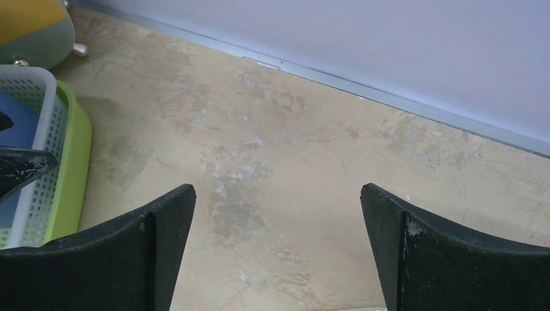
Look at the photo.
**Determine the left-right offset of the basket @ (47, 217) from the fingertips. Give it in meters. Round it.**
Left: 0.32 meters.

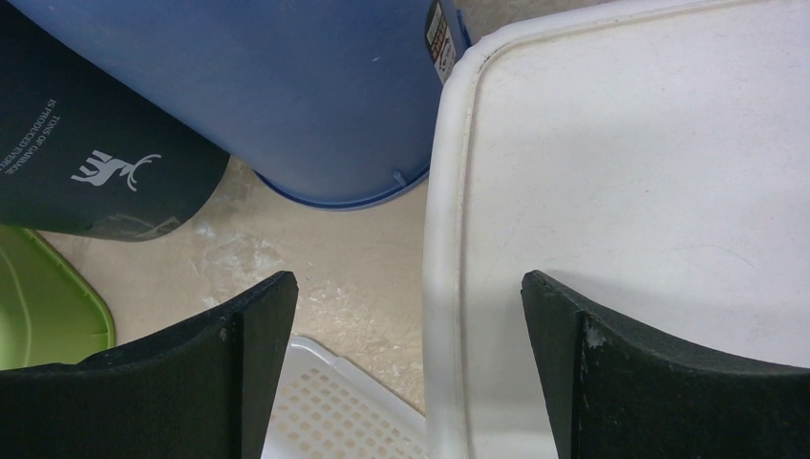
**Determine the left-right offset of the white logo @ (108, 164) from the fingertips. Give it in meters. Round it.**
Left: 0.22 meters.

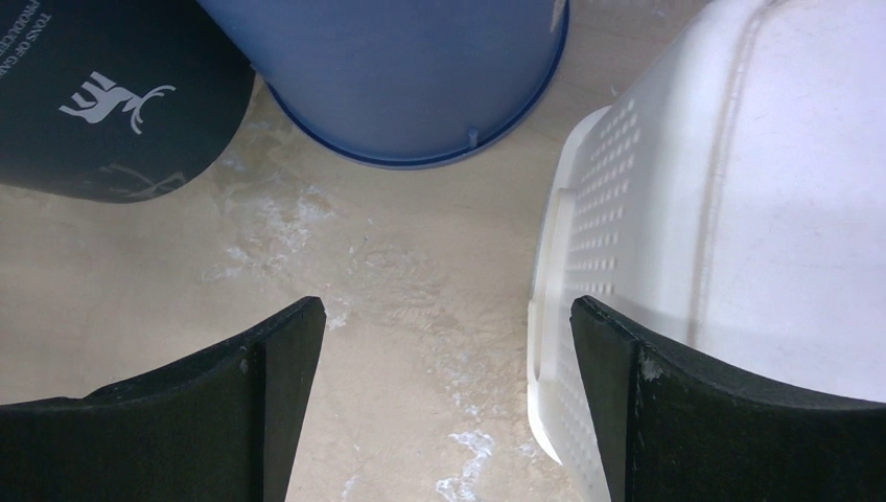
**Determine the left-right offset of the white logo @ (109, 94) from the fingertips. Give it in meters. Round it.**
Left: 0.19 meters.

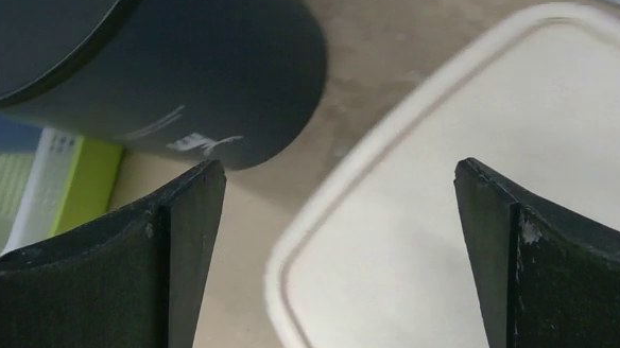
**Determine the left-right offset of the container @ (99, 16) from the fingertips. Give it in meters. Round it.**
Left: 0.13 meters.

